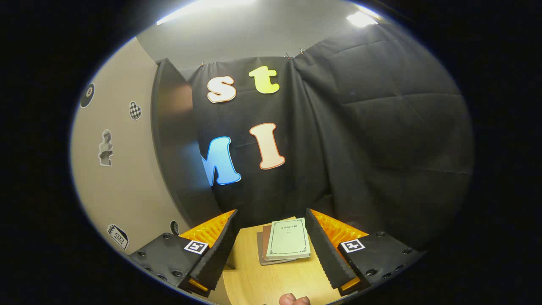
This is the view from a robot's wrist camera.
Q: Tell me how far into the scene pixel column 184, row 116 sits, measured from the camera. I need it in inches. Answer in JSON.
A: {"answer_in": 16.2}
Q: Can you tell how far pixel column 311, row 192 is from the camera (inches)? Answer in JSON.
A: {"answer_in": 32.4}
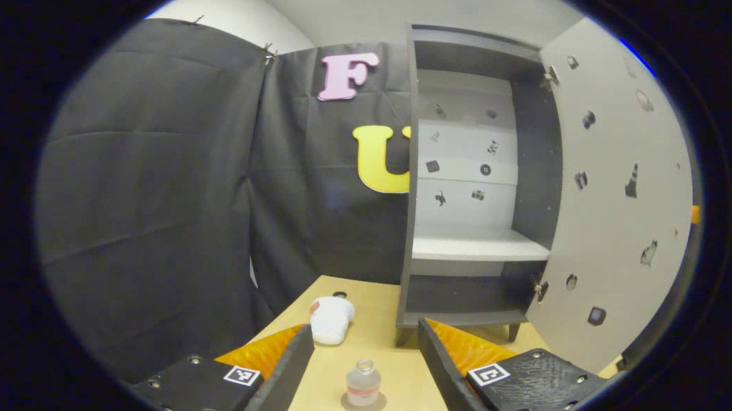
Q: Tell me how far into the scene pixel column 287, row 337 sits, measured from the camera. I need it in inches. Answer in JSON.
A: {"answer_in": 4.5}
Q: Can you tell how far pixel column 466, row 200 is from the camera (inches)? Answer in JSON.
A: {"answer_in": 27.9}
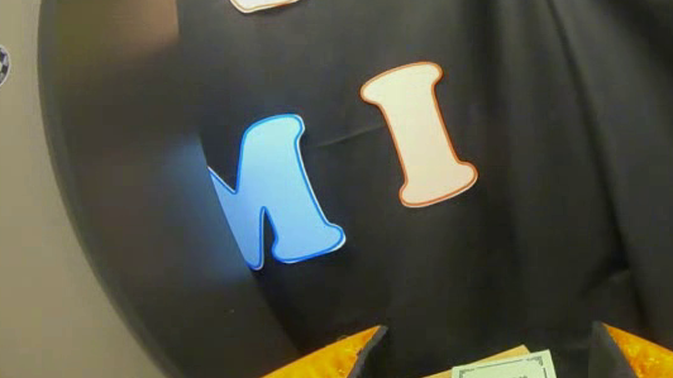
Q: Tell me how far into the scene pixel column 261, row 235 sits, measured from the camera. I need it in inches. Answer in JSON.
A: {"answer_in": 30.1}
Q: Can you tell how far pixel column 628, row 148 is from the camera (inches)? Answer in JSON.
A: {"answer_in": 21.0}
